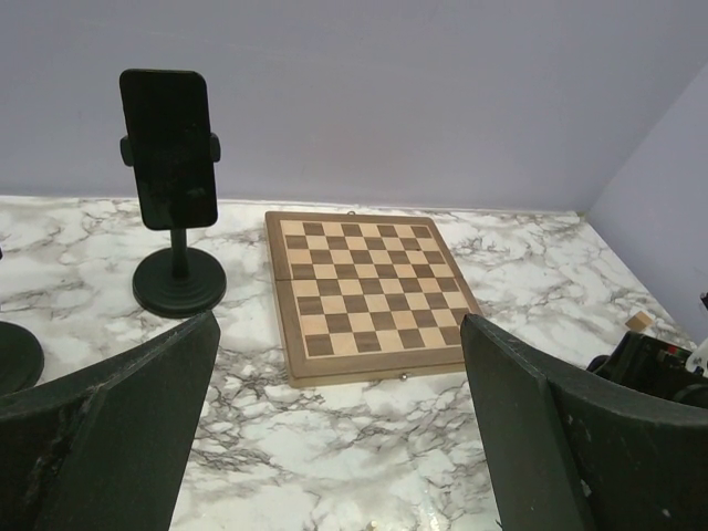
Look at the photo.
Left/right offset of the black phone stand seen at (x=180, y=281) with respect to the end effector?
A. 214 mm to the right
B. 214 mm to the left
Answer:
B
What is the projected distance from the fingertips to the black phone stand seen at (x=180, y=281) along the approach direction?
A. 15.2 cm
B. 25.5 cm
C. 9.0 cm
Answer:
B
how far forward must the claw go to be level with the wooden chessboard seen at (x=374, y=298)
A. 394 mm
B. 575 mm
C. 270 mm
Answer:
C
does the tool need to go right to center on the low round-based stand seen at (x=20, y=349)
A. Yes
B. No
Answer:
B
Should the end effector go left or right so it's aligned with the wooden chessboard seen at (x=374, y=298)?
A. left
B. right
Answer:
B
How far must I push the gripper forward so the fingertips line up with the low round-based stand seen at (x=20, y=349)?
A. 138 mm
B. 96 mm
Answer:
A
